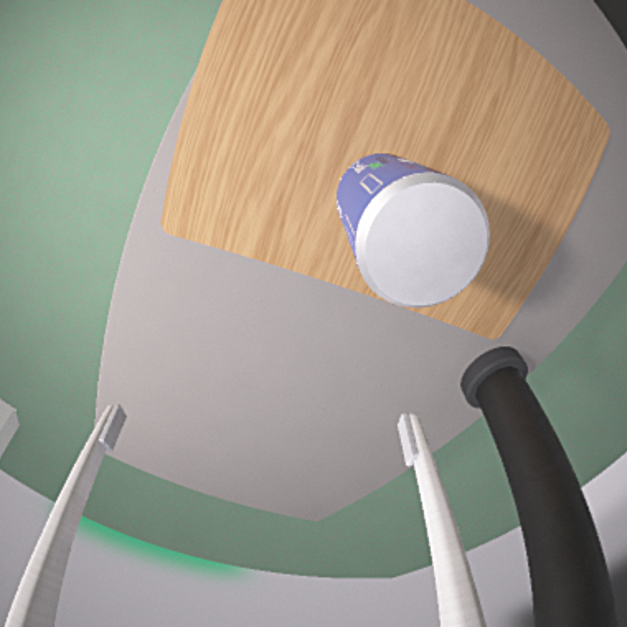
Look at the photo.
| nearer to end effector the point at x=568, y=99 vs the can | The can. |
| measured fingertip distance to the point at x=185, y=411 | 335 millimetres. |
| Euclidean distance to the point at x=342, y=344 from fingertips | 230 millimetres. |
